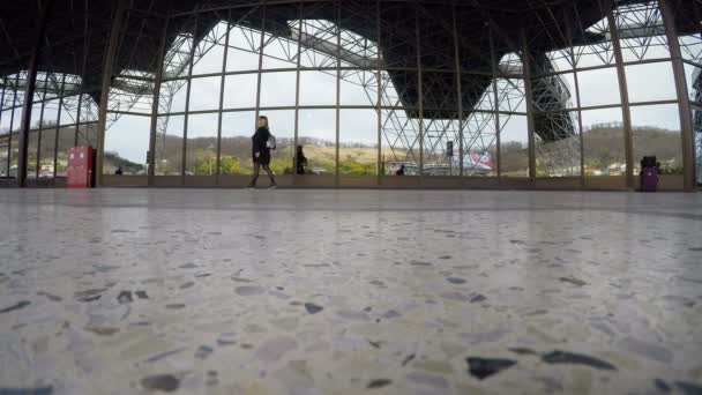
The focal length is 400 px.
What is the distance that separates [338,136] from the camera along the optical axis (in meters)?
14.3

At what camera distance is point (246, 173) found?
14680 millimetres

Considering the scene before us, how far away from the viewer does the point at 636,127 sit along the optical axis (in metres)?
13.6

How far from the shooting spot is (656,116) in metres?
13.5

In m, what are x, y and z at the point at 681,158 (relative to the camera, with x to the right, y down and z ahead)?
(11.09, -1.30, 13.37)

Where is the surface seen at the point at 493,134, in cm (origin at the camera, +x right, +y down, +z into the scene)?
(539, -238, 1508)

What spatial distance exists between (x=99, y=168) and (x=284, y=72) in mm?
8021

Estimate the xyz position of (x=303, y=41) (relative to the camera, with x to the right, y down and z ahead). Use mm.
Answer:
(-1789, -5841, 14883)

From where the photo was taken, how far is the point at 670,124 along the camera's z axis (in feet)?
44.0

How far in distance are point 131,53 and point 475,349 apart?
18.9m

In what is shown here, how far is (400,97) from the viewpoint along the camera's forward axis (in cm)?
1448

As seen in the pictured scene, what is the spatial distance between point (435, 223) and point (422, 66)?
14848 mm

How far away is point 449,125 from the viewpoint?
1495 cm

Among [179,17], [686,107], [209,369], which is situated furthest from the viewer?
[179,17]

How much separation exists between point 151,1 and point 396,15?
934cm

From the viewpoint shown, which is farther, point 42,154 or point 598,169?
point 42,154

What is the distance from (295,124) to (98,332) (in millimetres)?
14307

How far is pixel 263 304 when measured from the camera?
39cm

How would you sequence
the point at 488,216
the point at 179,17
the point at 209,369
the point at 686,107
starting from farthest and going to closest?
1. the point at 179,17
2. the point at 686,107
3. the point at 488,216
4. the point at 209,369

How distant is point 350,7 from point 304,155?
19.5ft

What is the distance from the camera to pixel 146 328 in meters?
0.32

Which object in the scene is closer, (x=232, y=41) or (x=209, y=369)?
(x=209, y=369)

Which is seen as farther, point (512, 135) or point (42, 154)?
point (42, 154)
